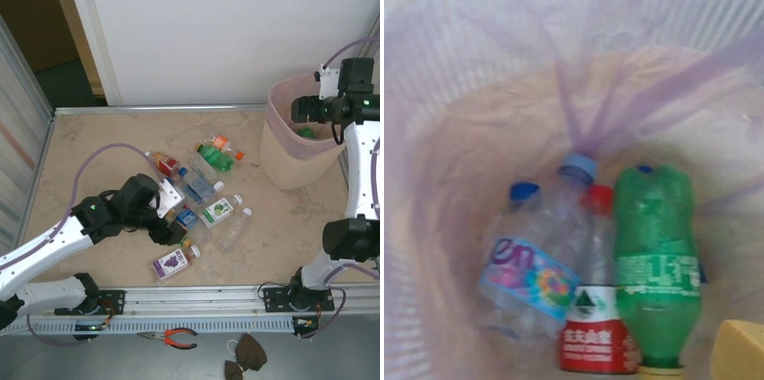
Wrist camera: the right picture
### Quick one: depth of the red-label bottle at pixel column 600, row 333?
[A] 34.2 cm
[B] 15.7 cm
A

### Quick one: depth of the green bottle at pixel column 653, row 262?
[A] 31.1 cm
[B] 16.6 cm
A

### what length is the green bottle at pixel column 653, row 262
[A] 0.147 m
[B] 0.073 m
A

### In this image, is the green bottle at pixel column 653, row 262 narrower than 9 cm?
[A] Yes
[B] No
A

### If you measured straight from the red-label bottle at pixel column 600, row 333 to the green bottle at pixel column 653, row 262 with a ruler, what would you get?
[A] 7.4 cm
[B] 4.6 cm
A

